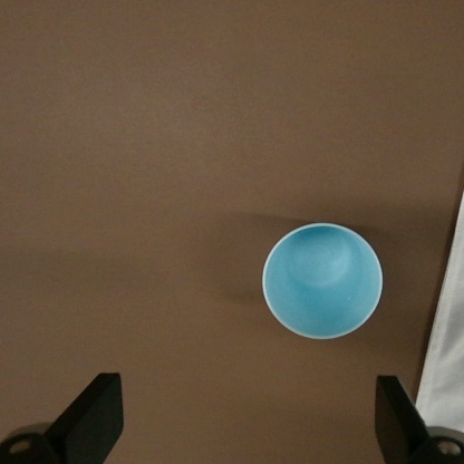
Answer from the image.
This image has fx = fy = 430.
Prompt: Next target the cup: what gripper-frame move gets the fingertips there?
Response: Right 48 millimeters, up 9 millimeters, forward 197 millimeters.

